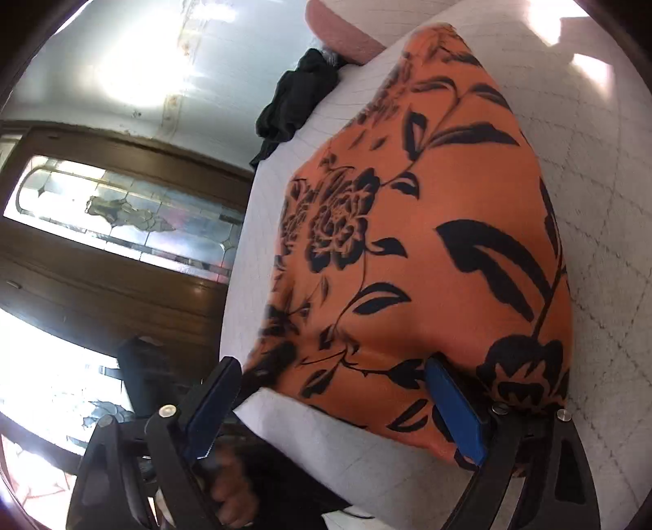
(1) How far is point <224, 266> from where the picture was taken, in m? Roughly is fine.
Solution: 1.02 m.
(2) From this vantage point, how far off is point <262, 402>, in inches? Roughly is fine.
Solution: 13 in.
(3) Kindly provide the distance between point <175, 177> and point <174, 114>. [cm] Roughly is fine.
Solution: 32 cm.
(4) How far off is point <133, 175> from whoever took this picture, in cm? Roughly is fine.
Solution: 79 cm.
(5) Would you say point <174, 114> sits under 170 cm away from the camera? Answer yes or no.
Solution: Yes.
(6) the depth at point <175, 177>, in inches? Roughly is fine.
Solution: 36 in.
